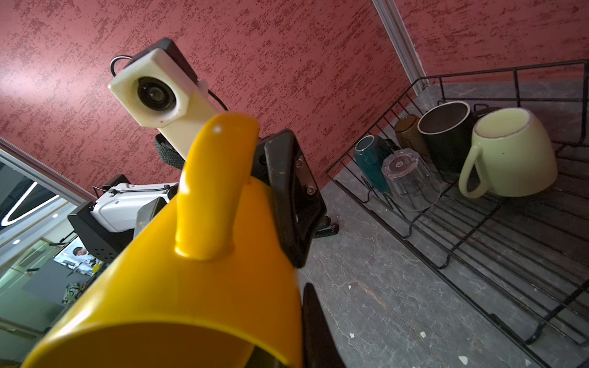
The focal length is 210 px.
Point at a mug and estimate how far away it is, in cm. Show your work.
Pixel: (512, 157)
Edges: (506, 108), (508, 196)
Span in the image = √((508 - 506)² + (196 - 108)²) = 88 px
True span ≈ 12.2 cm
Depth = focal length × true span / span in the image = 210 × 12.2 / 88 = 29.1 cm
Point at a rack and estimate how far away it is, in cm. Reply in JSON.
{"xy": [516, 243], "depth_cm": 29.7}
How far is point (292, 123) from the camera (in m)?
0.69
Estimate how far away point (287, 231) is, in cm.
9.5
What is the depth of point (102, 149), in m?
0.60
